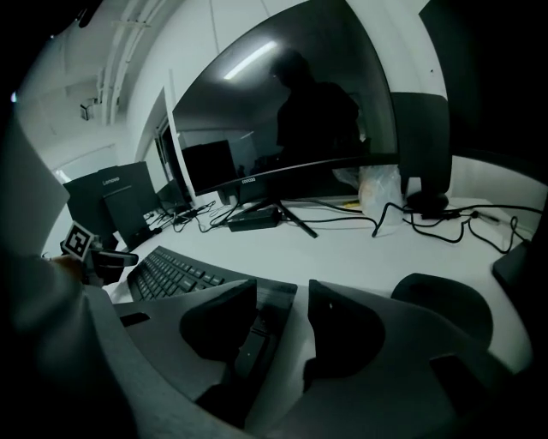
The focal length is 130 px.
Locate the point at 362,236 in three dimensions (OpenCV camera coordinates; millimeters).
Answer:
(136, 29, 191)

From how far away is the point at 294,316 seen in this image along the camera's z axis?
11.4 cm

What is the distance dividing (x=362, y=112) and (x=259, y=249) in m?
0.289

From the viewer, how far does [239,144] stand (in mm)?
275

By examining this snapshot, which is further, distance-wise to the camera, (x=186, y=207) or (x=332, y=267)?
(x=186, y=207)

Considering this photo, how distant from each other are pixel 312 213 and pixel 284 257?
14.6 cm

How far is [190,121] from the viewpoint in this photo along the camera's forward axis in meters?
0.309

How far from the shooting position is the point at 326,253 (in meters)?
0.183

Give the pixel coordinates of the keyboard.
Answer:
[170, 269]

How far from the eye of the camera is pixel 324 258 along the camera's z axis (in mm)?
176

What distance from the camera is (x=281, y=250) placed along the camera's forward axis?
0.217 metres

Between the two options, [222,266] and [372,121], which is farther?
[222,266]

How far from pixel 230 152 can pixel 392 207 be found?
0.371m

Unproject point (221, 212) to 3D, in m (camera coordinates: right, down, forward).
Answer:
(-0.249, -0.026, 0.522)

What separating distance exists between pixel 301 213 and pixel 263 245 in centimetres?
13.4

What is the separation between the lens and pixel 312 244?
209mm

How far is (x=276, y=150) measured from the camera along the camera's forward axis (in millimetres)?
242

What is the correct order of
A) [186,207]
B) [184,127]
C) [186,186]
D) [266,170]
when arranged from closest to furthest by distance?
[266,170] < [184,127] < [186,207] < [186,186]
